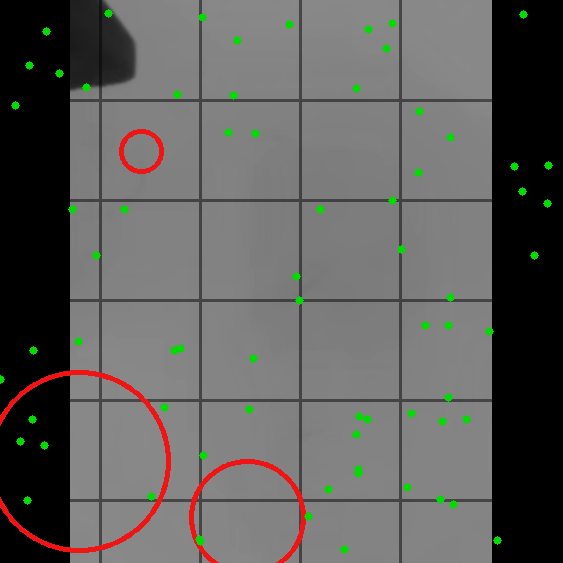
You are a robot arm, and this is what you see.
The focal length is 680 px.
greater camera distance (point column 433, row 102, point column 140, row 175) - point column 433, row 102
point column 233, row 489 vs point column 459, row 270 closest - point column 233, row 489
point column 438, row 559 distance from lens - 42.7 centimeters
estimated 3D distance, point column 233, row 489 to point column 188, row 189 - 15.8 centimeters
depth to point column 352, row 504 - 39.5 centimeters
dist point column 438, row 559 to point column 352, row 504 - 8.4 centimeters
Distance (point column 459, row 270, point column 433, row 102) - 10.6 centimeters
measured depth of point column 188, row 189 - 35.1 centimeters
